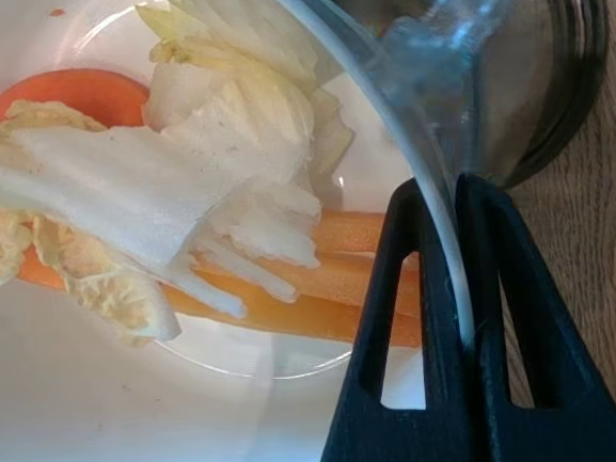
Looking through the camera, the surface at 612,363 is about 501 mm away.
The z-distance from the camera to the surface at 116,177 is 123 mm.
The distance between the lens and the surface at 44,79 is 142 mm.
